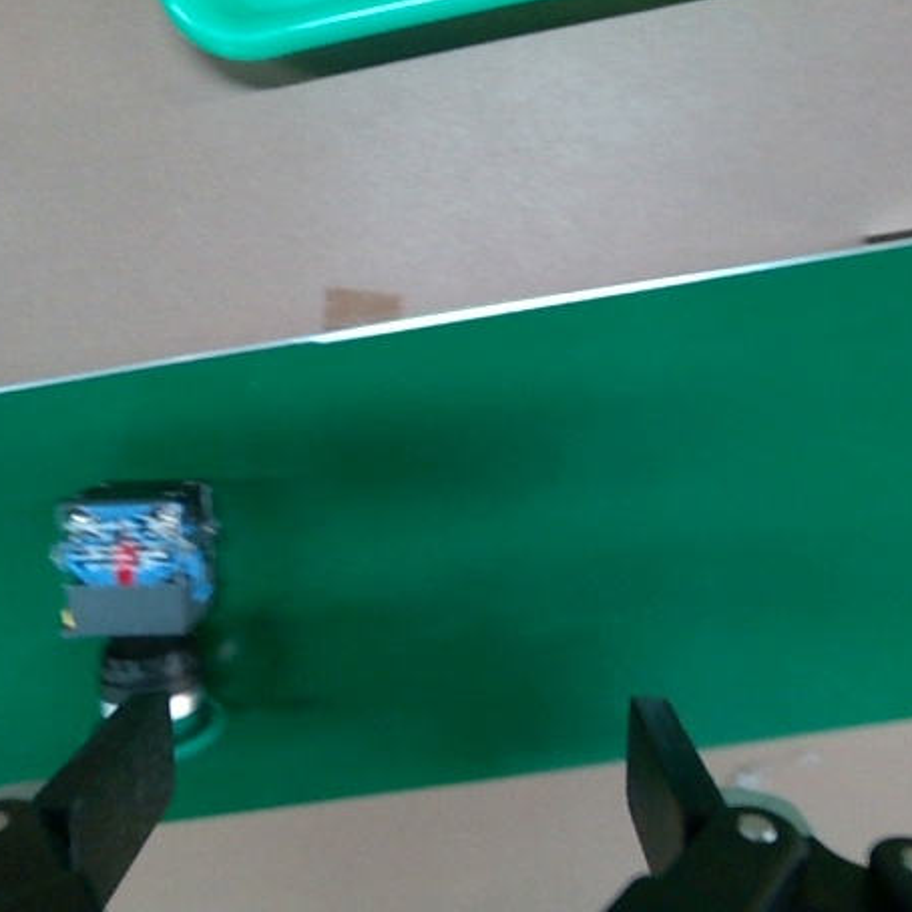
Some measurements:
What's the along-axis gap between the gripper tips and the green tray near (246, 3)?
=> 13.1 centimeters.
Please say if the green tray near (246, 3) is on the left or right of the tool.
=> Left.
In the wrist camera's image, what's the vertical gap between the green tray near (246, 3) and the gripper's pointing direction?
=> Up: 19.7 centimeters.
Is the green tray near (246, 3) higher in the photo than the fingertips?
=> Yes.
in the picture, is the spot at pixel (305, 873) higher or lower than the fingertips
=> Lower.
